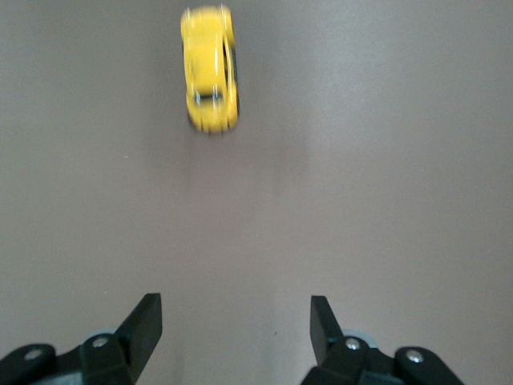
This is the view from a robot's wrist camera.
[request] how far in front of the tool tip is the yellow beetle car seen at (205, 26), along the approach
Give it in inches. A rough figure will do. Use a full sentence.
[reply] The fingertips would draw level with the yellow beetle car seen at (205, 26) after a forward move of 4 inches.
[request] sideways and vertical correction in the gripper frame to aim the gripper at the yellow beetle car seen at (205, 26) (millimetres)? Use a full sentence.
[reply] To center the yellow beetle car seen at (205, 26) on the tool axis, the gripper moves 29 millimetres left and 178 millimetres up.
